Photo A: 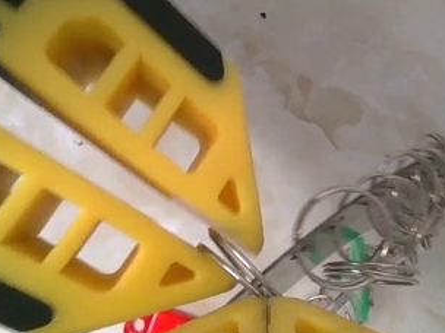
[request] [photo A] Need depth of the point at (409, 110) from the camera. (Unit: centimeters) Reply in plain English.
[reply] Roughly 27.1cm from the viewpoint.
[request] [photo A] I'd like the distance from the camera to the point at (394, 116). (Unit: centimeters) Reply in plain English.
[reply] The depth is 27.2cm.
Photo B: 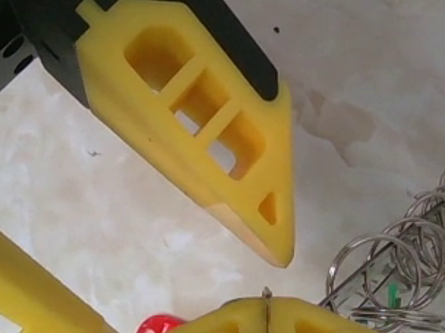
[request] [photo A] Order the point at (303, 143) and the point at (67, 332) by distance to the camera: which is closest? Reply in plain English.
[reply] The point at (67, 332) is closer.
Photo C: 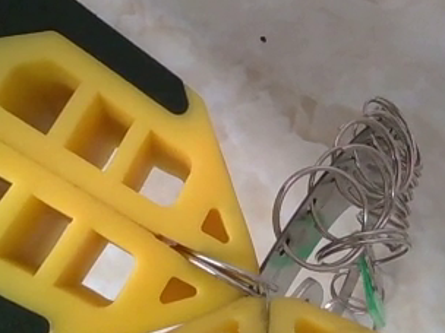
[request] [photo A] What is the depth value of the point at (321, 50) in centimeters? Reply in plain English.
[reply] I'd estimate 29.3cm.
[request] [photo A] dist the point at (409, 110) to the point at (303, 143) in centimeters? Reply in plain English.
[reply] I'd say 5.4cm.
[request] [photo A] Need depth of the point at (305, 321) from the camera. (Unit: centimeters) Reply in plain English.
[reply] The camera is 8.3cm from the point at (305, 321).
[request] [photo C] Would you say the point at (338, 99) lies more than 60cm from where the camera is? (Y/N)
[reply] N
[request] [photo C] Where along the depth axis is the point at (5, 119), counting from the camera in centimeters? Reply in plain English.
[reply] About 9.1cm.
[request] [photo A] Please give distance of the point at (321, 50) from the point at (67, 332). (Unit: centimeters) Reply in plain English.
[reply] I get 22.4cm.
